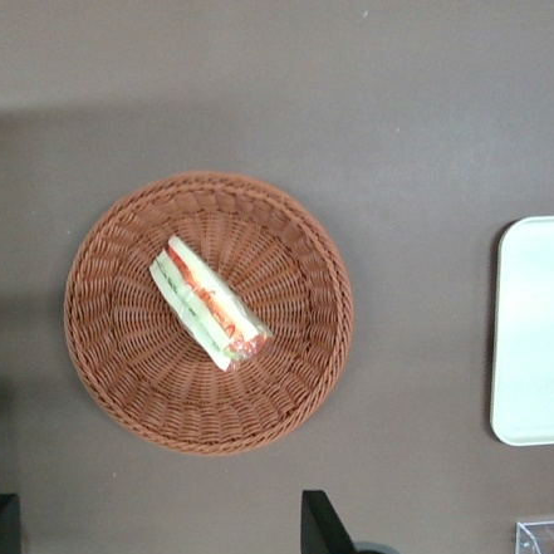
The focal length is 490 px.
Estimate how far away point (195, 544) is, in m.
0.605
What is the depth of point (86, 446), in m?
0.582
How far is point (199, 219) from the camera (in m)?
0.523
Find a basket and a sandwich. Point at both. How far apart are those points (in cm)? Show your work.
Basket: pixel (113, 366), depth ≈ 53.8 cm
Sandwich: pixel (209, 305), depth ≈ 45.2 cm
Difference in the image plane ≈ 12.8 cm
Depth difference = 53.8 − 45.2 = 8.6 cm
Distance = √(difference in the image plane² + depth difference²) = √(12.8² + 8.6²) = 15.4 cm
